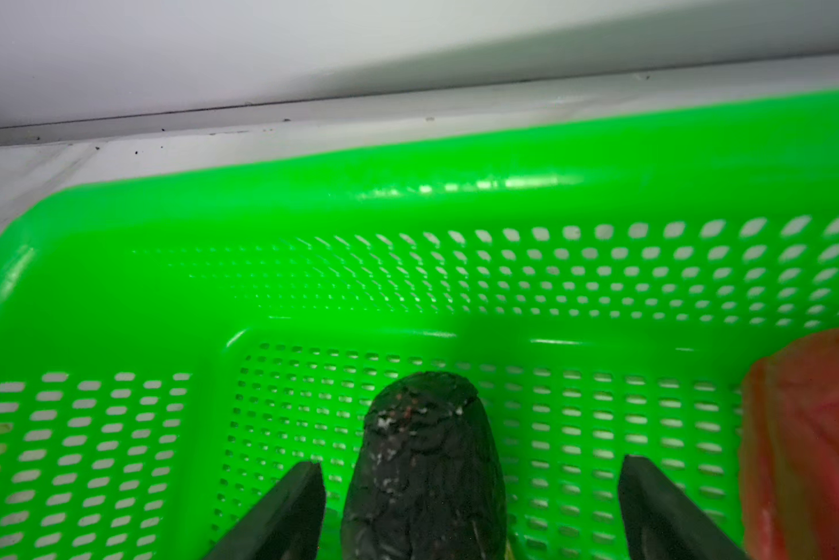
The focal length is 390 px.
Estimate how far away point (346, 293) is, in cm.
16.2
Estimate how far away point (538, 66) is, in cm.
19.8
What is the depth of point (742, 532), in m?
0.13
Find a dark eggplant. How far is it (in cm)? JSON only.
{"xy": [425, 516], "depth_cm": 10.9}
